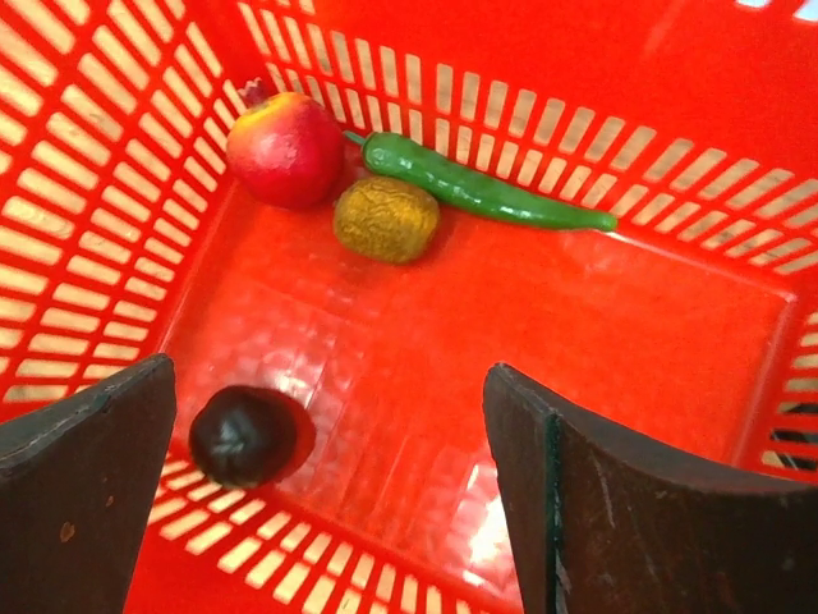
Prompt: How wide do my fingers need to spread to hold the brown fruit?
Response: 6.5 centimetres

Prompt: distance from camera to the green chili?
Response: 35.0 centimetres

Prompt: how far apart the green chili near (479, 192) and the brown fruit near (384, 218)
Response: 6.6 centimetres

